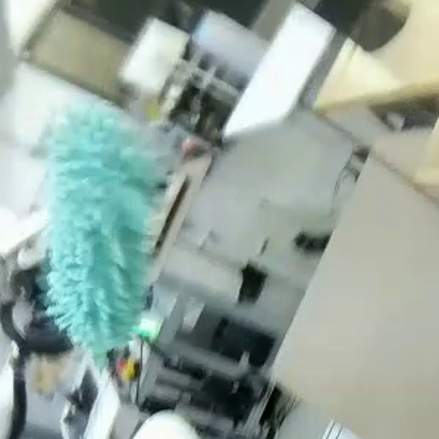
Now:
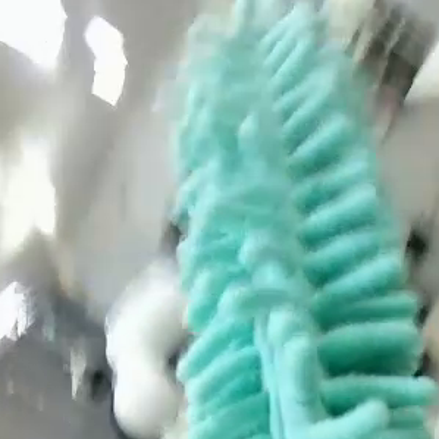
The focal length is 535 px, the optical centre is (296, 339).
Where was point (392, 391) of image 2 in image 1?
moved
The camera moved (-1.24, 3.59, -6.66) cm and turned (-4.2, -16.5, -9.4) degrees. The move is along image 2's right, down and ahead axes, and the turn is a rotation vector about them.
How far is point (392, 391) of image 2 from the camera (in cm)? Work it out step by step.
In image 1: it moved, so can't triangulate
Depth: about 12.1 cm
